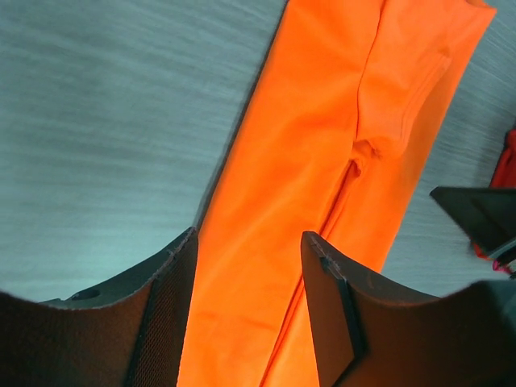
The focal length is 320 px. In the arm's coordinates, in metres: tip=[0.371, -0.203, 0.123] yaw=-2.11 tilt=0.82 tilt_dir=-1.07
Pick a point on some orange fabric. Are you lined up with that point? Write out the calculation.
Orange fabric: pixel (360, 76)
Where the gripper would land if lowered straight down: (185, 194)
Offset right in the picture ≈ 0.157 m
Offset up in the picture ≈ 0.096 m
Picture right, in the arm's axes = (cos(yaw), sin(yaw)) = (cos(-2.11), sin(-2.11)) = (-0.513, -0.858)
Picture up, in the arm's axes = (-sin(yaw), cos(yaw)) = (0.858, -0.513)
Move = offset right × picture right + offset up × picture up = 0.157 × (-0.513, -0.858) + 0.096 × (0.858, -0.513) = (0.002, -0.184) m
New position = tip + move = (0.371, -0.203) + (0.002, -0.184) = (0.373, -0.387) m
Length of the move = √(0.002² + (-0.184)²) = 0.184 m
Lined up (within 0.02 m)? 0.184 ≥ 0.02, so no
